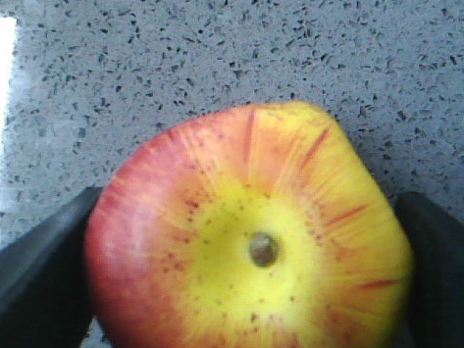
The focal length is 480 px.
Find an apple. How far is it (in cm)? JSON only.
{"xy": [244, 236], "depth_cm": 9.1}
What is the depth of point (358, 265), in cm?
8.7
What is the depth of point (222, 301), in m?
0.087
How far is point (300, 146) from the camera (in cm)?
9.3
